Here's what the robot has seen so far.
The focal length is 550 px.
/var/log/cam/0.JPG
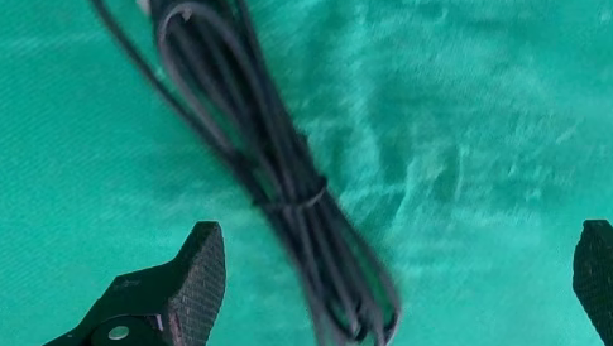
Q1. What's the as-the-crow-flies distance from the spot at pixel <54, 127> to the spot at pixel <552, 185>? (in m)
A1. about 0.157 meters

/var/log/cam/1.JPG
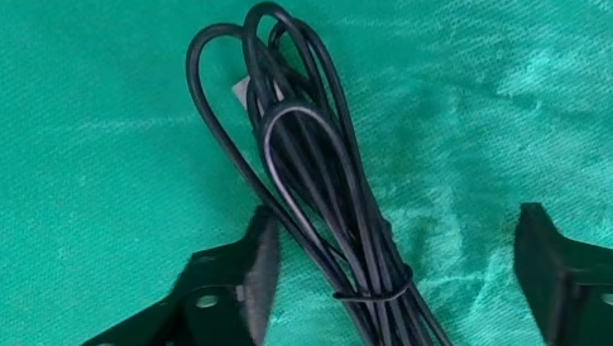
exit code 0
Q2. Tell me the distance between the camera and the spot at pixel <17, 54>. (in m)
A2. about 0.156 meters

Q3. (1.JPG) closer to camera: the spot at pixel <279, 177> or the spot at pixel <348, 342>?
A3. the spot at pixel <279, 177>

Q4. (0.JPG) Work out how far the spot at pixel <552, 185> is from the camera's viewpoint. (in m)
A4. about 0.179 meters

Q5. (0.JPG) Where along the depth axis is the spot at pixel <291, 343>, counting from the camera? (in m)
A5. about 0.193 meters

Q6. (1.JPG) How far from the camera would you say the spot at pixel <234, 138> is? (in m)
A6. about 0.160 meters

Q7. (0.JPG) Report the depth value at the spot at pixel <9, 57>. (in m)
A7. about 0.165 meters

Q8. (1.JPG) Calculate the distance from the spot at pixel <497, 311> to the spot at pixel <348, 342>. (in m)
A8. about 0.049 meters

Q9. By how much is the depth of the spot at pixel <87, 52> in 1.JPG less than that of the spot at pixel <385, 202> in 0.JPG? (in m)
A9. 0.024 meters

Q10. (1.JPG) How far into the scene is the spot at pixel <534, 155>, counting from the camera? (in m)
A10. about 0.158 meters

